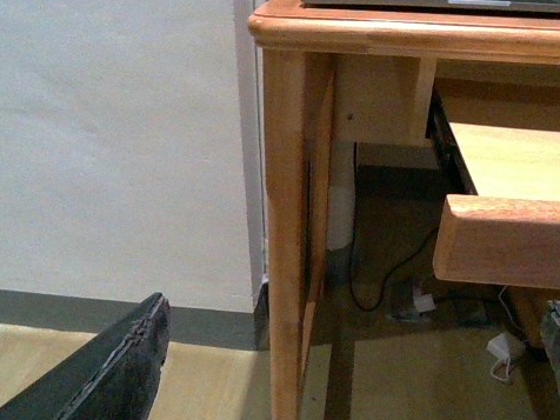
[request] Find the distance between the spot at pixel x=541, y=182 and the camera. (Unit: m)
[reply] 0.291 m
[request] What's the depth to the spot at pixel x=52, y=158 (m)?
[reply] 0.812 m
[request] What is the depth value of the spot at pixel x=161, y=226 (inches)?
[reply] 33.7 in
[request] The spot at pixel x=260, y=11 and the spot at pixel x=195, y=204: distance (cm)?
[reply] 48.0 cm
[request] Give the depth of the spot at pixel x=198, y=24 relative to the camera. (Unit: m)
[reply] 0.674 m
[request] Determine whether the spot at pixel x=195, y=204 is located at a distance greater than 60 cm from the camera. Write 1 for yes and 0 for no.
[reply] 1
